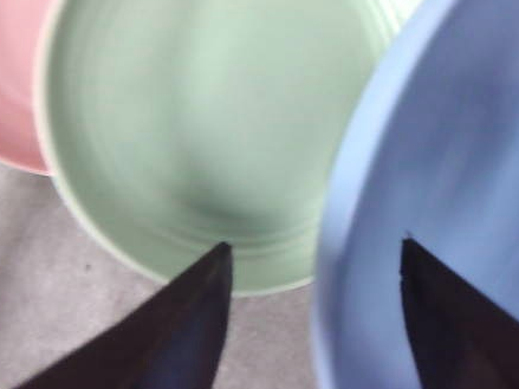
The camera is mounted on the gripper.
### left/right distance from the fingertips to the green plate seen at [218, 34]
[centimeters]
5 cm left

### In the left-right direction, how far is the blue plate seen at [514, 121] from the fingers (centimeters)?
7 cm right

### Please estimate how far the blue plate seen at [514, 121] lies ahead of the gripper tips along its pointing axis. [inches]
3 in

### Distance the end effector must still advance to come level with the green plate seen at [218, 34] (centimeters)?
17 cm

